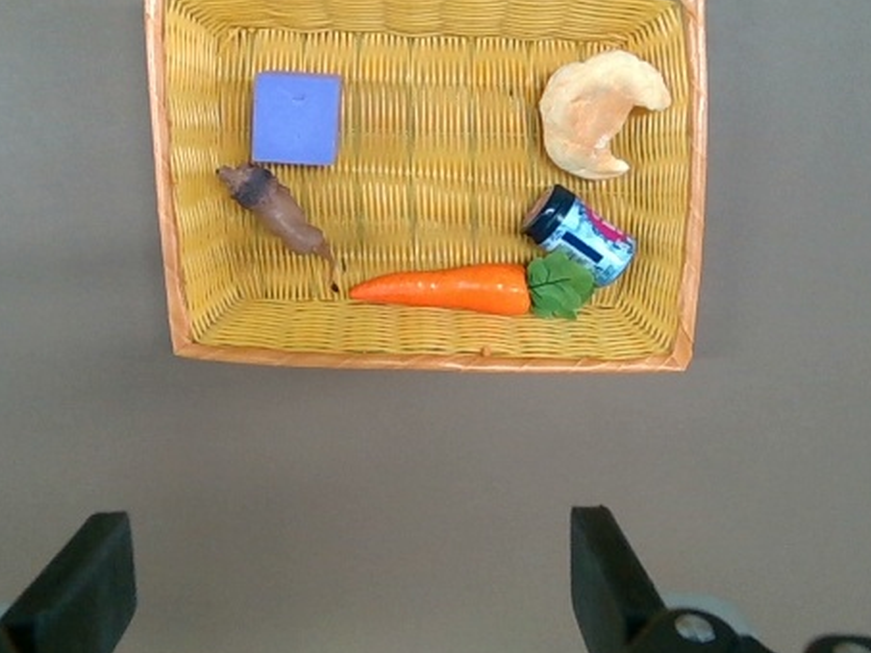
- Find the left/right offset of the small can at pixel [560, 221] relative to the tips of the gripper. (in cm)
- 13.1 cm to the right
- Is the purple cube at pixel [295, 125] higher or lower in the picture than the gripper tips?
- Higher
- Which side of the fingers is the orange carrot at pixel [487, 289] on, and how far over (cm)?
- 7.9 cm to the right
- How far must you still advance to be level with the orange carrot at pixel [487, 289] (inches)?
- 16.4 in
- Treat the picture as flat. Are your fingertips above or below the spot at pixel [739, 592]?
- Above
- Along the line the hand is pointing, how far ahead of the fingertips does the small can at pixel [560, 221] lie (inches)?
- 15.6 in
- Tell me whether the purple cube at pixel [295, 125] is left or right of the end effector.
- Left
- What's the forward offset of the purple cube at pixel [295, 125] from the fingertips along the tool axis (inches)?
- 15.2 in
